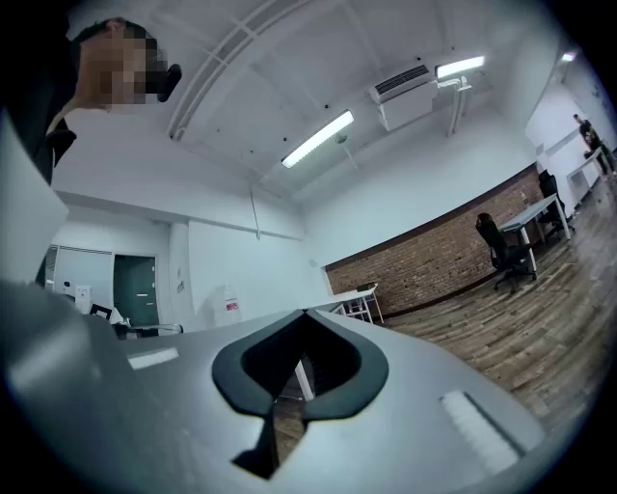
### Estimate how far pixel <383, 169> lies from pixel <214, 276> in the physical scene. [m]
3.10 m

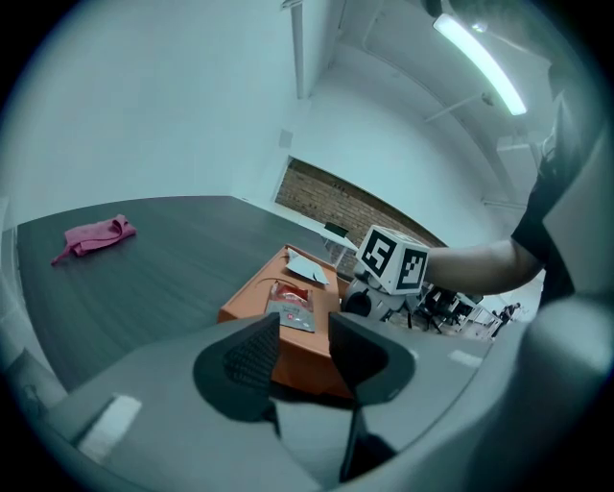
### Estimate how far pixel <410, 213> lies from pixel <265, 375> in the physical scene. [m]
2.33 m

